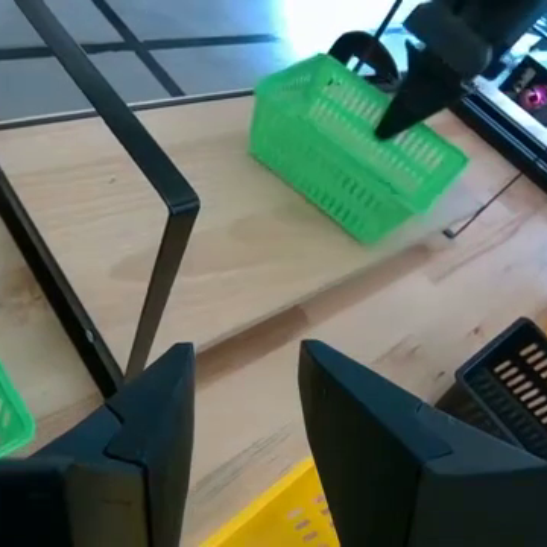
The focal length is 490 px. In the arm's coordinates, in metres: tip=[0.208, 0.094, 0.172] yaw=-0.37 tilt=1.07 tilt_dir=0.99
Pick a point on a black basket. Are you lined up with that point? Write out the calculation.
Black basket: at (521, 394)
Going straight down, the gripper lands at: (92, 537)
Gap right in the image ~ 0.321 m
Gap up in the image ~ 0.118 m
Image right, in the arm's axes = (cos(yaw), sin(yaw)) = (cos(-0.37), sin(-0.37)) = (0.932, -0.362)
Image up, in the arm's axes = (-sin(yaw), cos(yaw)) = (0.362, 0.932)
Move = gap right * image right + gap up * image up = 0.321 * (0.932, -0.362) + 0.118 * (0.362, 0.932) = (0.342, -0.006) m
New position = tip + move = (0.208, 0.094) + (0.342, -0.006) = (0.550, 0.088) m
Distance to move = sqrt(0.342**2 + (-0.006)**2) = 0.342 m
Lined up (within 0.02 m)? 0.342 >= 0.02, so no
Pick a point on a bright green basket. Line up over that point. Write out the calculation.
Bright green basket: at (373, 181)
Going straight down, the gripper lands at: (92, 537)
Gap right in the image ~ 0.150 m
Gap up in the image ~ 0.219 m
Image right, in the arm's axes = (cos(yaw), sin(yaw)) = (cos(-0.37), sin(-0.37)) = (0.932, -0.362)
Image up, in the arm's axes = (-sin(yaw), cos(yaw)) = (0.362, 0.932)
Move = gap right * image right + gap up * image up = 0.150 * (0.932, -0.362) + 0.219 * (0.362, 0.932) = (0.219, 0.150) m
New position = tip + move = (0.208, 0.094) + (0.219, 0.150) = (0.427, 0.244) m
Distance to move = sqrt(0.219**2 + 0.150**2) = 0.265 m
Lined up before moving (within 0.02 m)? 0.265 >= 0.02, so no
